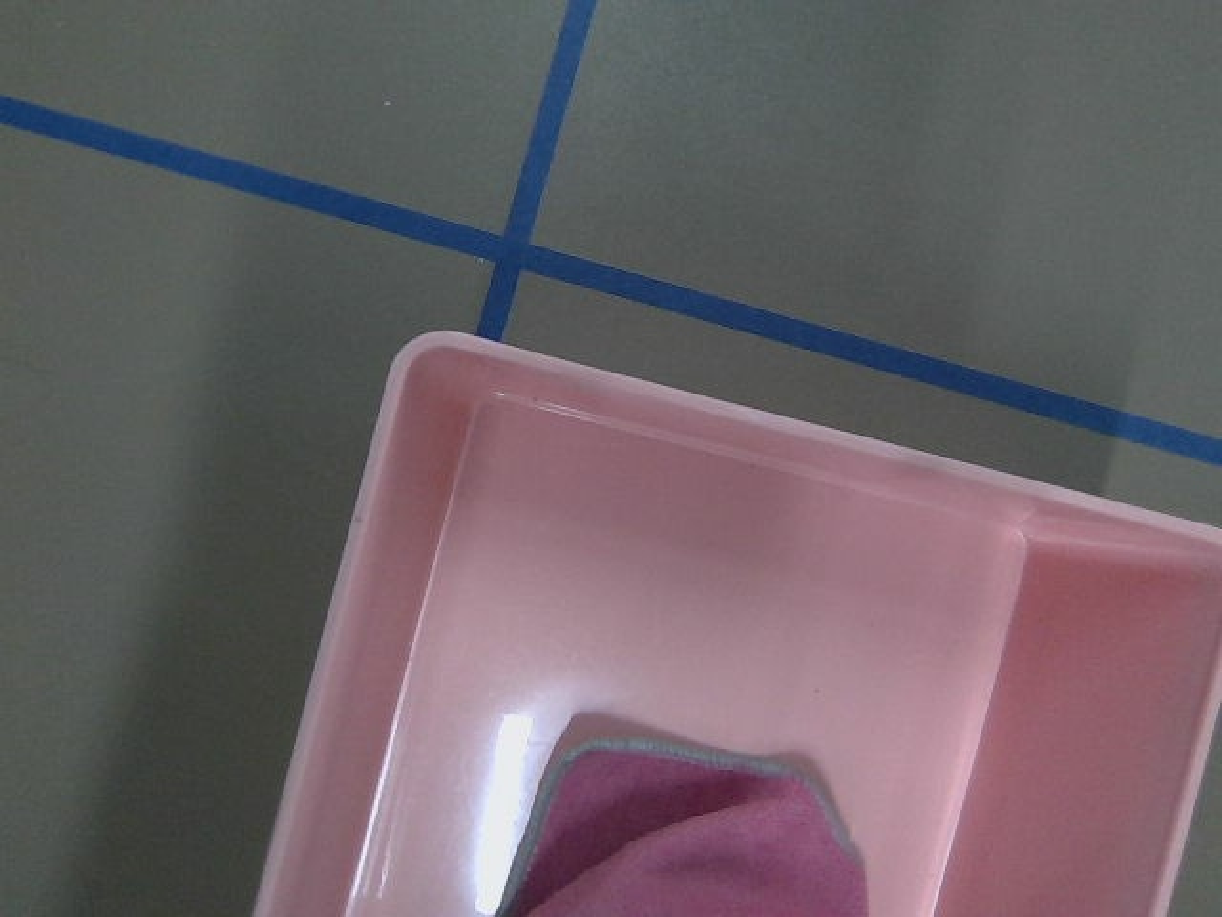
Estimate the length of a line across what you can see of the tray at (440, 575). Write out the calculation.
Physical size ≈ 24.3 cm
Edges: (329, 618), (1184, 835)
Size in the image = sqrt((1184 - 329)^2 + (835 - 618)^2) = 882 px
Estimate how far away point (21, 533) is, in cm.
32.7
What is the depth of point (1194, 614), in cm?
25.8
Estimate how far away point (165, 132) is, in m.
0.33
